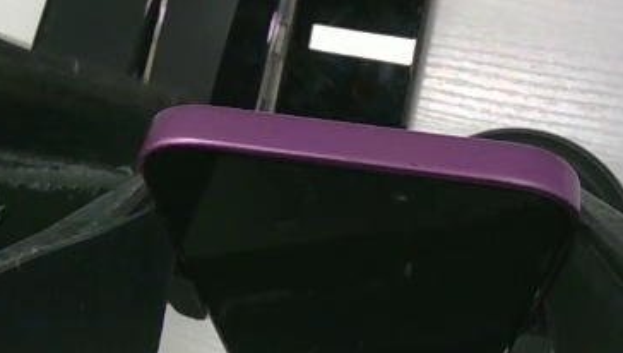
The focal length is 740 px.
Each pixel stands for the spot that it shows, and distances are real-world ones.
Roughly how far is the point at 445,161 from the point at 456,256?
0.080ft

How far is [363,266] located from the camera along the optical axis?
0.14 metres

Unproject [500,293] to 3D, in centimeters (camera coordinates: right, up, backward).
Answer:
(3.5, -2.1, -13.6)

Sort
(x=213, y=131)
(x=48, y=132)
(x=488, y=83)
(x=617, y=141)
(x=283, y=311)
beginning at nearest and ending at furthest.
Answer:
(x=213, y=131), (x=283, y=311), (x=48, y=132), (x=617, y=141), (x=488, y=83)

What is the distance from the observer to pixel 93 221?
117 mm

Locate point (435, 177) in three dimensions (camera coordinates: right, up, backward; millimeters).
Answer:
(18, 0, -108)

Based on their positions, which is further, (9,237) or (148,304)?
(9,237)

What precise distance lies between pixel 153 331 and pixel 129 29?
318 millimetres

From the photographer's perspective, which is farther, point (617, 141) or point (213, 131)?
point (617, 141)

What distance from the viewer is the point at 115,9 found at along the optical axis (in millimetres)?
427

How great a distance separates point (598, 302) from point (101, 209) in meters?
0.08

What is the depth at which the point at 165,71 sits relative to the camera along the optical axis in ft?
1.36

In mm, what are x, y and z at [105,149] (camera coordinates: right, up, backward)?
(-52, 7, -193)

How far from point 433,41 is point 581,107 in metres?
0.08

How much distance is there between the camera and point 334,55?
0.38 meters

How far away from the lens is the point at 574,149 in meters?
0.33

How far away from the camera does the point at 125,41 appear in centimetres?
42.3

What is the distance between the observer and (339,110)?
0.38 metres

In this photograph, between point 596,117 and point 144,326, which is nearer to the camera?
point 144,326

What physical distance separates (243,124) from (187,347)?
320 mm

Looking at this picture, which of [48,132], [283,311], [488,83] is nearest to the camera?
[283,311]

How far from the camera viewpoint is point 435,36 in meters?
0.36

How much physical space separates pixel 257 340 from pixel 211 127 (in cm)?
7.2
